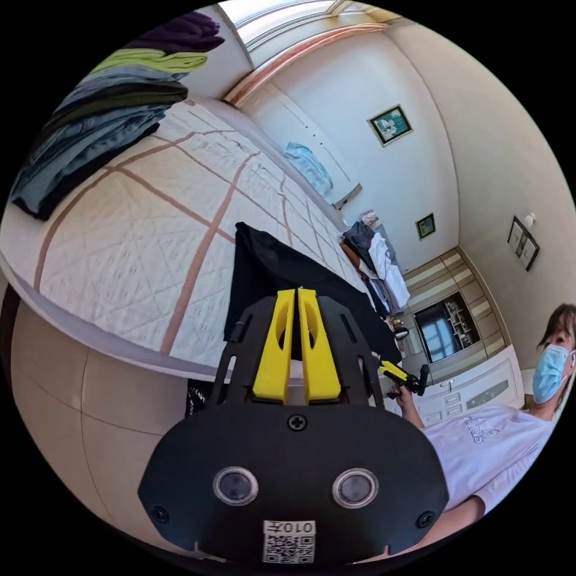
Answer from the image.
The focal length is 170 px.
Q1. Give me the depth of the spot at pixel (199, 395). Answer in a sentence.
A1. The scene depth at the spot at pixel (199, 395) is 0.365 m.

Q2. What distance separates the spot at pixel (285, 219) from the camera? Answer in a sentence.
A2. The spot at pixel (285, 219) lies at roughly 0.529 m from the camera.

Q3. What's the depth to the spot at pixel (186, 306)? Answer in a sentence.
A3. From the viewpoint of this photo, the spot at pixel (186, 306) is 0.189 m away.

Q4. Tell me which of the spot at pixel (157, 306) and the spot at pixel (420, 239) sits nearer to the lens. Answer in a sentence.
A4. For the spot at pixel (157, 306) versus the spot at pixel (420, 239), closer to the camera is the spot at pixel (157, 306).

Q5. Estimate the real-world distance between the spot at pixel (157, 306) and the spot at pixel (285, 219). Answer in a sentence.
A5. Between the spot at pixel (157, 306) and the spot at pixel (285, 219), the distance is 0.471 m.

